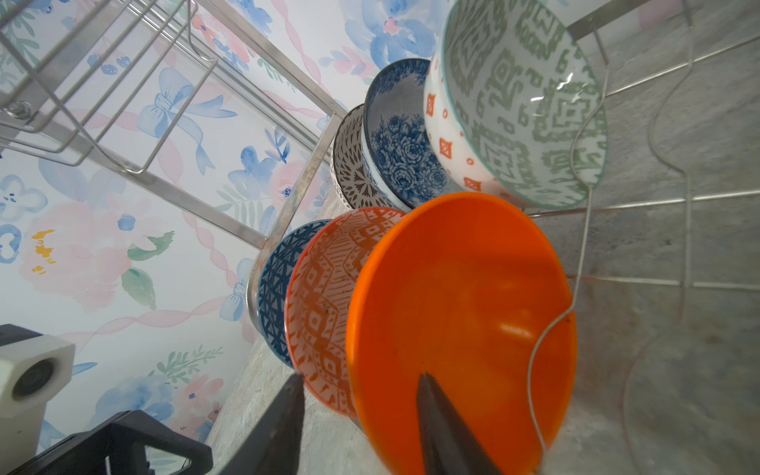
distance from fingertips to the blue floral bowl at [281, 263] ... 13.0cm
